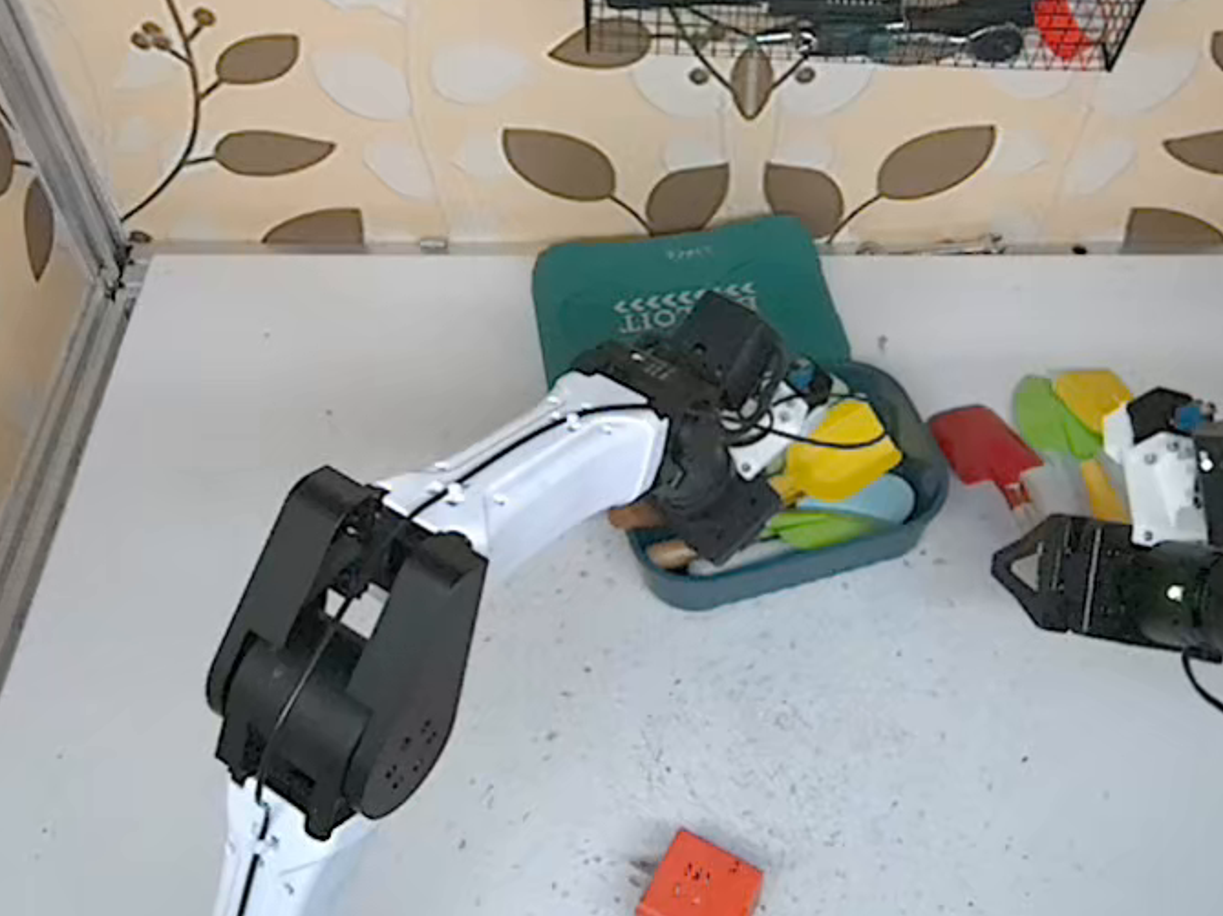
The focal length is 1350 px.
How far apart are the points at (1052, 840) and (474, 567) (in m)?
0.522
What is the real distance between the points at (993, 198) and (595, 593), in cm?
52.1
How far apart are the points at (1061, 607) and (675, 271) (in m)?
0.499
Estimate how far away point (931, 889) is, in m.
0.872
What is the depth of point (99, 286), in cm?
126.3
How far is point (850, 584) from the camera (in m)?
1.012
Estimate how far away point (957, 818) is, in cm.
90.1
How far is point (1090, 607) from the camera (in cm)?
74.3
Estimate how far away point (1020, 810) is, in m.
0.904
